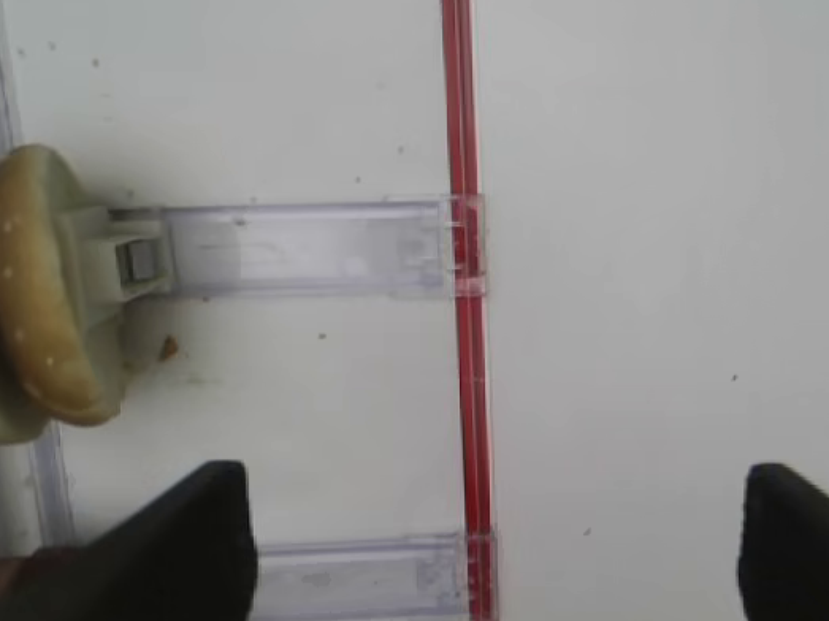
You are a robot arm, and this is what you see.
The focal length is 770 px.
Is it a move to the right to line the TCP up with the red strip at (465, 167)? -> Nope.
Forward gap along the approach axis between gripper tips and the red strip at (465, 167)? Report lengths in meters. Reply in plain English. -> Looks like 0.185 m.
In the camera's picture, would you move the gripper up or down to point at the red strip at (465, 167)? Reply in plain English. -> That's a move up.
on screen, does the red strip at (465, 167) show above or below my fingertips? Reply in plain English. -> In the image, the red strip at (465, 167) is above the fingertips.
